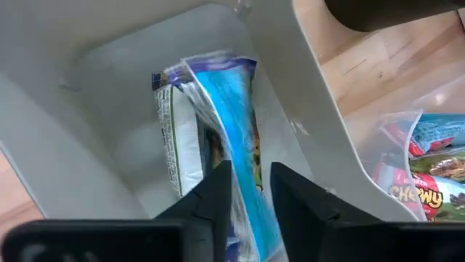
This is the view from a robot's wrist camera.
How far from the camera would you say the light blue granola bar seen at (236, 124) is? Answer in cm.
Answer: Approximately 12.8 cm
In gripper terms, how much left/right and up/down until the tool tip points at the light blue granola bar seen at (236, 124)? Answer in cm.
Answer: 0.9 cm left, 1.6 cm up
